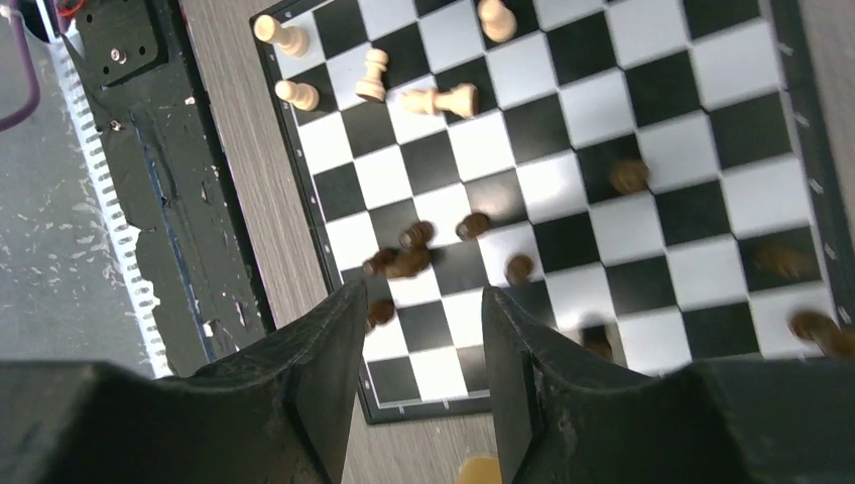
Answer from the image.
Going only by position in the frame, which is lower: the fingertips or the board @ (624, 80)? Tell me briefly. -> The fingertips are lower in the frame.
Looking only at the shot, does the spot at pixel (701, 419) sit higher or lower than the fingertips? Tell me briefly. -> In the shot, the spot at pixel (701, 419) appears lower than the fingertips.
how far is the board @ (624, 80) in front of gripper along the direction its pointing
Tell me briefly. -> 12.1 centimeters from the fingertips.
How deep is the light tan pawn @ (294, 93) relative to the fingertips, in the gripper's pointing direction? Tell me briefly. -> The light tan pawn @ (294, 93) is 14.8 centimeters ahead.
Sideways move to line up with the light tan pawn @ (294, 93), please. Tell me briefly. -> Something like 7.7 centimeters left.
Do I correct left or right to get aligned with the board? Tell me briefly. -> Hmm, right.
